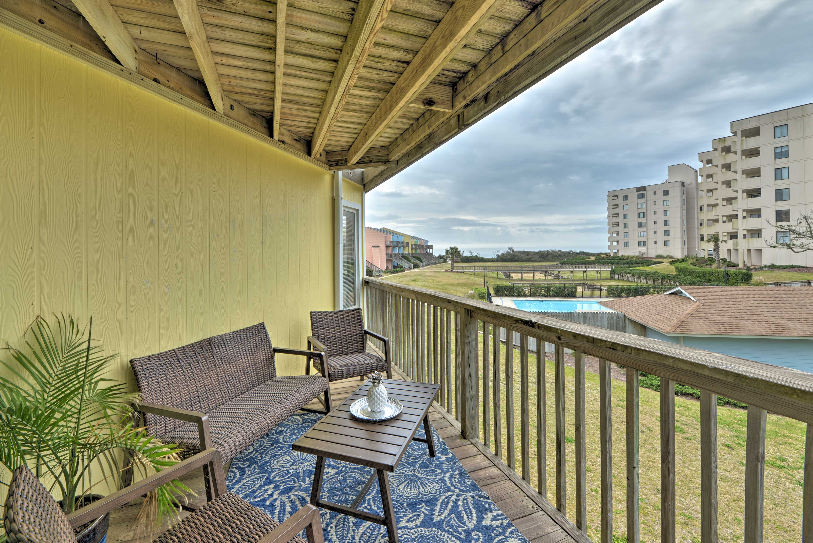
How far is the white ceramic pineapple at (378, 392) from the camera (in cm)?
206.8
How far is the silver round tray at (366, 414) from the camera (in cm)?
206.2
